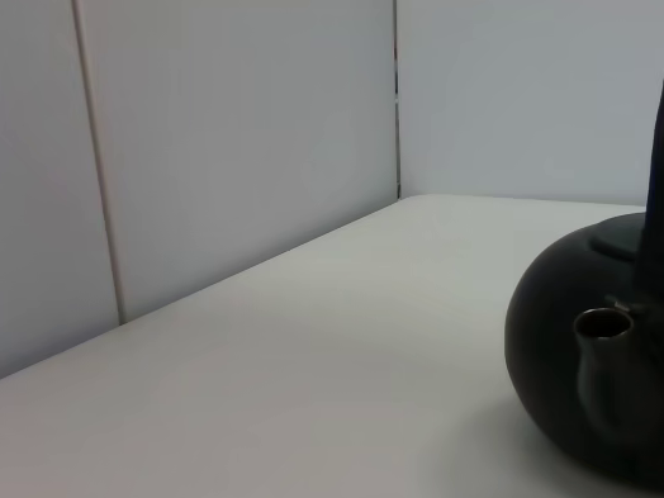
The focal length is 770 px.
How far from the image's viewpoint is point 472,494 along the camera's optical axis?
0.296 meters

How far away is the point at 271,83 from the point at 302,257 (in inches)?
5.61

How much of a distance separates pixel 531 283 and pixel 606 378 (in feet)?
0.275

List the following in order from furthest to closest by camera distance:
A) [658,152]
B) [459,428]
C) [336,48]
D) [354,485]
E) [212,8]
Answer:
[336,48] → [212,8] → [459,428] → [354,485] → [658,152]

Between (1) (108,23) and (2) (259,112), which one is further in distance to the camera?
(2) (259,112)

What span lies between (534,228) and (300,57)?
9.69 inches

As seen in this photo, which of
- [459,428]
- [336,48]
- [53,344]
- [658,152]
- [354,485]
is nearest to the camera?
[658,152]

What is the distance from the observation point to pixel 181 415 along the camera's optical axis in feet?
1.225

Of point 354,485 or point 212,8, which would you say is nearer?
point 354,485

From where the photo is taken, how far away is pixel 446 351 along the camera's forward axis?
1.404ft

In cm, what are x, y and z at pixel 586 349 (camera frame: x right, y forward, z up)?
(7.3, 22.5, -2.9)

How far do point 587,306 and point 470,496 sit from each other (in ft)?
0.277

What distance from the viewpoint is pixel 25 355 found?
445 mm

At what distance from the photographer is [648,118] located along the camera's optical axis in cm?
70.4

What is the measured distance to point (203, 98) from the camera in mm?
553

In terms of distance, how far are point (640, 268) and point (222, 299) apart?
1.077ft

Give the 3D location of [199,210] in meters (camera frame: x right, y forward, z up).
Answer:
(-0.097, 0.561, 0.028)

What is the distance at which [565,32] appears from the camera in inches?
28.25

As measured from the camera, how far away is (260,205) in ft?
2.049

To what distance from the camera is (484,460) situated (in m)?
0.319

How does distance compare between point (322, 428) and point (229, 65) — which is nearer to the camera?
point (322, 428)

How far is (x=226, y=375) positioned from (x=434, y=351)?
0.115 m

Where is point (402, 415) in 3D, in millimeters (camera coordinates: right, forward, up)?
(33, 361, -78)
